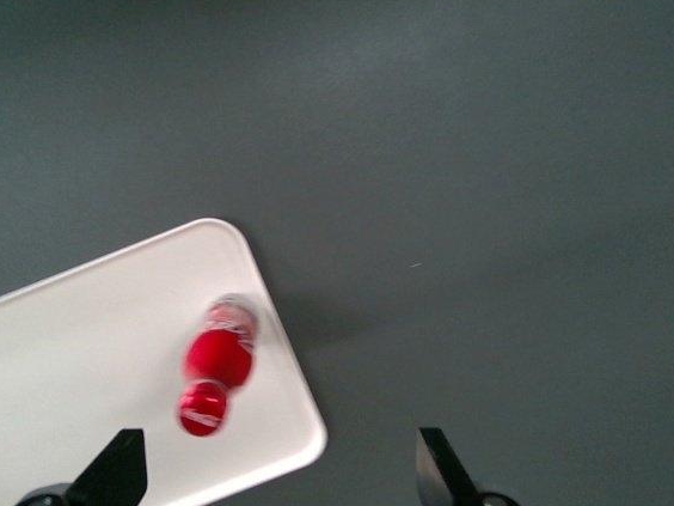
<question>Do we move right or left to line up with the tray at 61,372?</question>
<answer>That's left.</answer>
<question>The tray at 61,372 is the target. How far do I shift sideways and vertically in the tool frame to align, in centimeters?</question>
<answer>Move the gripper 22.2 cm to the left and 7.1 cm down.</answer>
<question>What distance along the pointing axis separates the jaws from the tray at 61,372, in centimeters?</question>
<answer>Still 26.9 cm.</answer>
